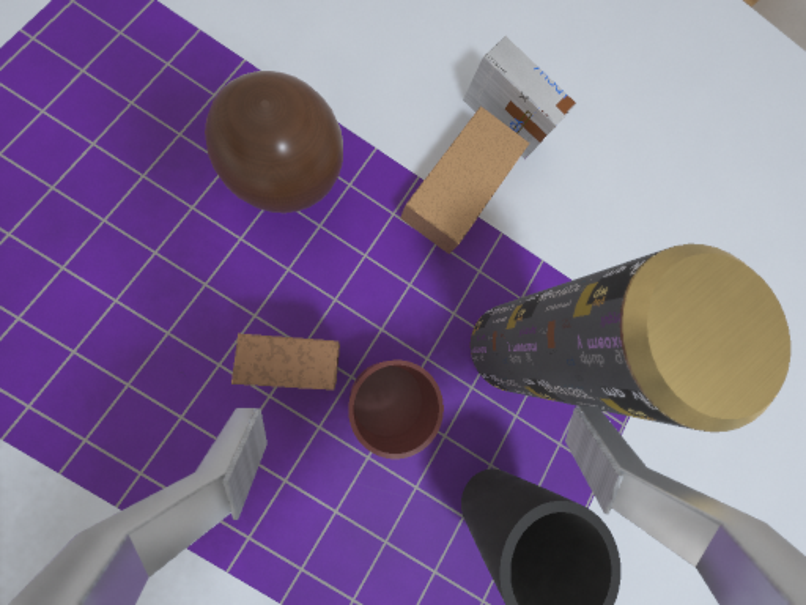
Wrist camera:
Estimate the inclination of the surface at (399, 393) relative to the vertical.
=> roughly 90°
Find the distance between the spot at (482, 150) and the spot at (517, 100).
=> roughly 3.5 centimetres
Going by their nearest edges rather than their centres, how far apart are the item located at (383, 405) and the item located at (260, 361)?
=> roughly 0.8 centimetres
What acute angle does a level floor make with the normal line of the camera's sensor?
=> roughly 78°
